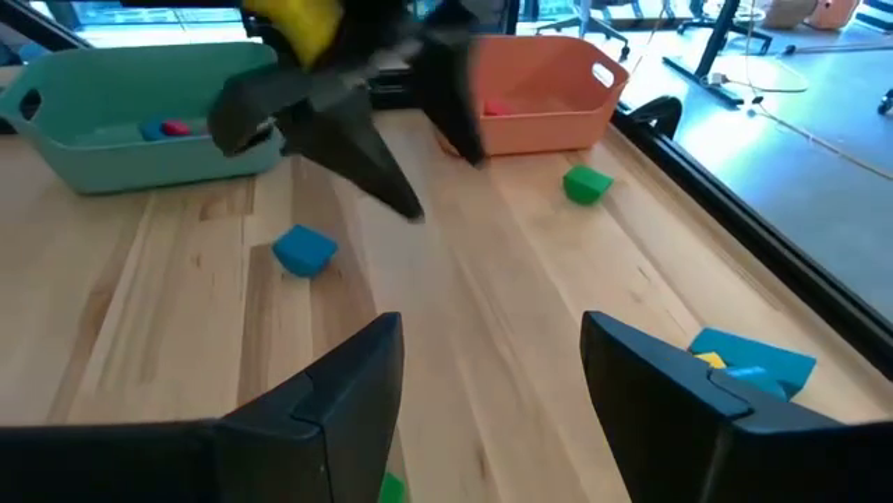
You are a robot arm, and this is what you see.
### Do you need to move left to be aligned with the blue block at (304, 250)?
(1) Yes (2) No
1

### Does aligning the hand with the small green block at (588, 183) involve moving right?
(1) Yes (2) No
1

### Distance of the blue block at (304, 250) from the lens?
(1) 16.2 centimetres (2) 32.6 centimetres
2

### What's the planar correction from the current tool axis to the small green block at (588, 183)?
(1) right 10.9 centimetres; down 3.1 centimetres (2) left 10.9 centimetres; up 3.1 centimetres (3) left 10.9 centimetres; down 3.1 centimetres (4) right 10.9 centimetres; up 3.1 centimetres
1

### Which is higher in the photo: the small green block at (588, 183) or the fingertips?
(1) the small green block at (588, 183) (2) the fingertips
1

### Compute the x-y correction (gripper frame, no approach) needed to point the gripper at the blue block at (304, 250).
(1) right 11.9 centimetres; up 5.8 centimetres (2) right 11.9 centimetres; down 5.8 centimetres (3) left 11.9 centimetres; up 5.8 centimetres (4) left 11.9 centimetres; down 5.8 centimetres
4

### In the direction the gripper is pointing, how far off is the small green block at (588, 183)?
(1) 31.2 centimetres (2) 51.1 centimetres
1

